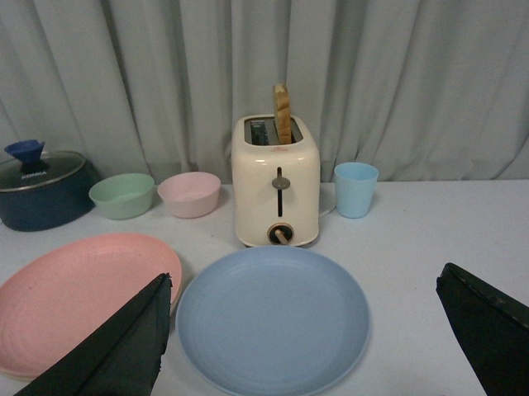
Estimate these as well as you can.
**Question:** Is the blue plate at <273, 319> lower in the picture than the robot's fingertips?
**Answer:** Yes.

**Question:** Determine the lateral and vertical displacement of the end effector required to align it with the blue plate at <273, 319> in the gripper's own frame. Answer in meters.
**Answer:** The gripper should go 0.002 meters right and 0.261 meters down.

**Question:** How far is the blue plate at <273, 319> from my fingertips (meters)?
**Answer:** I estimate 0.331 meters.

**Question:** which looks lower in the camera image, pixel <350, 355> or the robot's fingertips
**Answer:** In the camera image, pixel <350, 355> appears lower than the robot's fingertips.

